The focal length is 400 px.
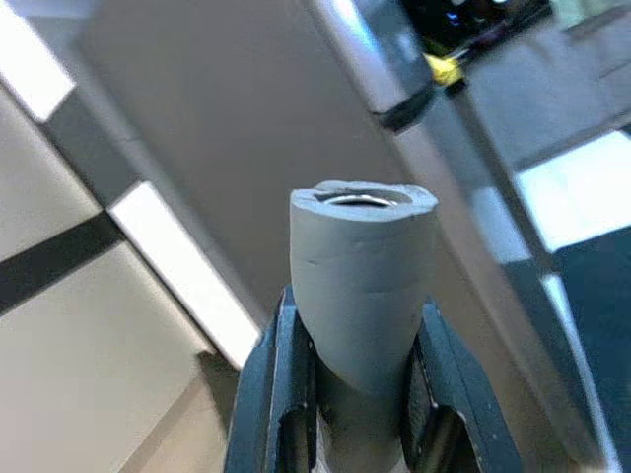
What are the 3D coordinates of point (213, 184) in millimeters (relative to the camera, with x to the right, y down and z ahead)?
(-216, -96, 846)

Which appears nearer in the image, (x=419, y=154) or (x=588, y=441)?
(x=419, y=154)

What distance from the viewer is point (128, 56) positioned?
0.80m

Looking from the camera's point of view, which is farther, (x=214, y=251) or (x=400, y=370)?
(x=214, y=251)

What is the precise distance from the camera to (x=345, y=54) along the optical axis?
0.62 metres

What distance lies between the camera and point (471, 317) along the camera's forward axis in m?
0.74

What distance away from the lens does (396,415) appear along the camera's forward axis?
81 millimetres

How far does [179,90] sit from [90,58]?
8.60 inches

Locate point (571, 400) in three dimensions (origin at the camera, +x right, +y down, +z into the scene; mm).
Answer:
(510, 340, 790)

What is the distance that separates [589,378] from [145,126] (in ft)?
4.08

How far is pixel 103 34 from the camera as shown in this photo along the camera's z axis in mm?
804

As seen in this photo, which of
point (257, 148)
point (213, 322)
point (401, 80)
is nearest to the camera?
point (401, 80)

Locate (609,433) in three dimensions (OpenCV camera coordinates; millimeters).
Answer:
(658, 454, 890)

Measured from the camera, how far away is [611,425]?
901 mm

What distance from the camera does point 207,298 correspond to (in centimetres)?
95.8

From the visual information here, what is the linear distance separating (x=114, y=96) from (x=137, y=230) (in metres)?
0.30

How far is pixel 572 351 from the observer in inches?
43.38

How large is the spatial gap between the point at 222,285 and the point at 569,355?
2.971 ft

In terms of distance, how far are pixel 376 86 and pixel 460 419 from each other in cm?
62.1

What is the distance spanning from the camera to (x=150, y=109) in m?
0.82

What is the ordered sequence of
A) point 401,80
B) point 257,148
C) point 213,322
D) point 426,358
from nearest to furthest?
1. point 426,358
2. point 401,80
3. point 257,148
4. point 213,322

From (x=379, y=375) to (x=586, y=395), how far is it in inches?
46.72

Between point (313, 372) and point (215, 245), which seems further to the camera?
point (215, 245)
